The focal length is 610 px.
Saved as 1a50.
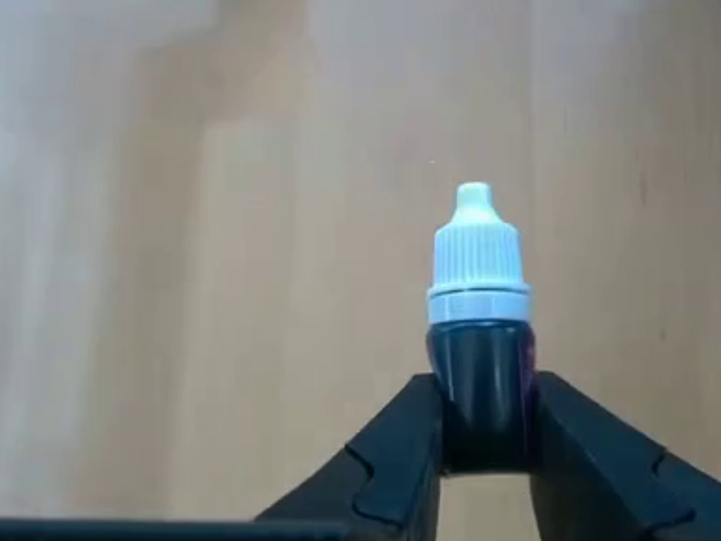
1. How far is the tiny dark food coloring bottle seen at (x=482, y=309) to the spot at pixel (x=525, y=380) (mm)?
13 millimetres
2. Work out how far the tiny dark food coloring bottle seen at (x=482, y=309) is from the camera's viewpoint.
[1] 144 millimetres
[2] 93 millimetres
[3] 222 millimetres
2
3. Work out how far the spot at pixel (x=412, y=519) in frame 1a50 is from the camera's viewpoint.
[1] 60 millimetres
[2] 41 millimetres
1
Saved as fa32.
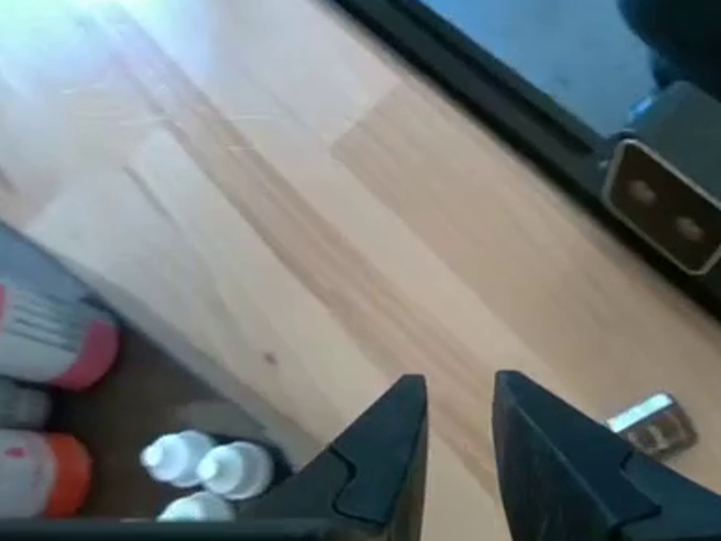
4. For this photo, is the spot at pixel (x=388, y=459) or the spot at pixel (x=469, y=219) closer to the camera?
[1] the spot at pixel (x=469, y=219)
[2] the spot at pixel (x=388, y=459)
2
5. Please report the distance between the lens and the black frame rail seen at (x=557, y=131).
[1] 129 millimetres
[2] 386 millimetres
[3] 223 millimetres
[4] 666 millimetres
3
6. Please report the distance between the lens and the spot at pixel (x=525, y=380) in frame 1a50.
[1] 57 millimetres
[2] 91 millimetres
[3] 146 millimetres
2
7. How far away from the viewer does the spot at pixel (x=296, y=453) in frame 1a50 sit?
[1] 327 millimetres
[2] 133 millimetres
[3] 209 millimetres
3
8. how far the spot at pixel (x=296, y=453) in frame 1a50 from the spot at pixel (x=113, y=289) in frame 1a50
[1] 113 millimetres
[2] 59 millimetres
1
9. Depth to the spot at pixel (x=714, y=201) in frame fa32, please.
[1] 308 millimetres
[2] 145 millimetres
2
